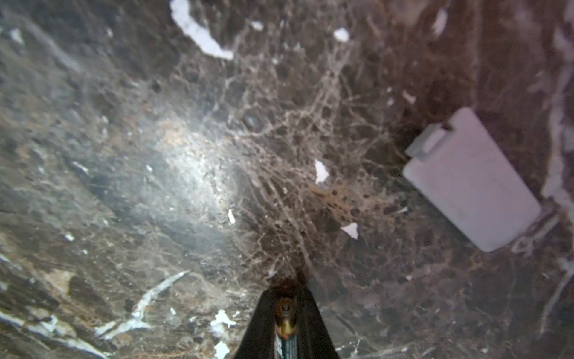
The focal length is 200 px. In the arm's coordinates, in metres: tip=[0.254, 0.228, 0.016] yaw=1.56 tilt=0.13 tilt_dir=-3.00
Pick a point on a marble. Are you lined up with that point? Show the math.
Marble: at (154, 137)
Spot straight below the gripper: (282, 301)
Gap right in the picture ≈ -0.046 m
Gap up in the picture ≈ 0.070 m
Picture right, in the arm's axes = (cos(yaw), sin(yaw)) = (cos(1.56), sin(1.56)) = (0.011, 1.000)
Picture up, in the arm's axes = (-sin(yaw), cos(yaw)) = (-1.000, 0.011)
Move = gap right × picture right + gap up × picture up = -0.046 × (0.011, 1.000) + 0.070 × (-1.000, 0.011) = (-0.071, -0.045) m
Target = tip + move = (0.254, 0.228) + (-0.071, -0.045) = (0.183, 0.183) m
Length of the move = √((-0.071)² + (-0.045)²) = 0.084 m
Lined up (within 0.02 m)? 0.084 ≥ 0.02, so no
